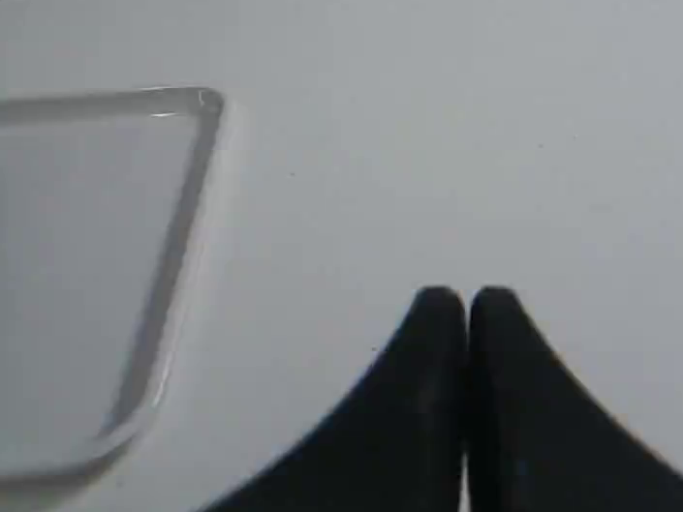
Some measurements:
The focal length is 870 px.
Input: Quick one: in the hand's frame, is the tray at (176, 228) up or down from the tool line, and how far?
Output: You'd move 10.6 cm down.
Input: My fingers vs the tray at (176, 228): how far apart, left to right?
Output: 13.5 cm to the left, approximately.
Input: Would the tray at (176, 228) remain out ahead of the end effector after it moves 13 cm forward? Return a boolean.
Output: true
